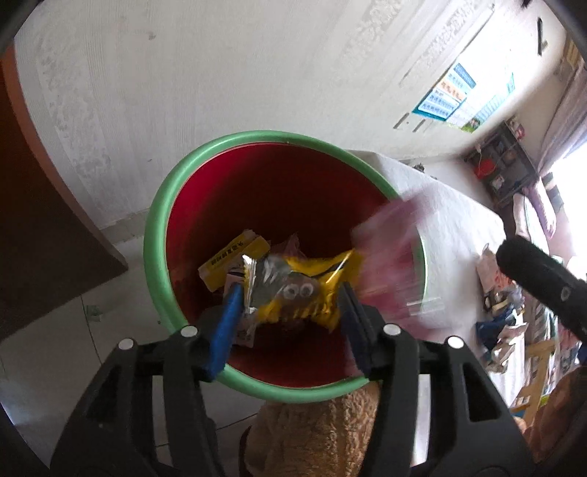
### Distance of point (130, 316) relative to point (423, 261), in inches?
about 24.9 inches

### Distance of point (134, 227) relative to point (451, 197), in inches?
about 30.0 inches

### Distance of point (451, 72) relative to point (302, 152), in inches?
about 29.6 inches

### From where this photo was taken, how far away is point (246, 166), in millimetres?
about 228 millimetres

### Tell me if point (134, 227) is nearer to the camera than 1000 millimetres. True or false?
true

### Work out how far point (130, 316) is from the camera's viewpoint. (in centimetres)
about 44.4 centimetres

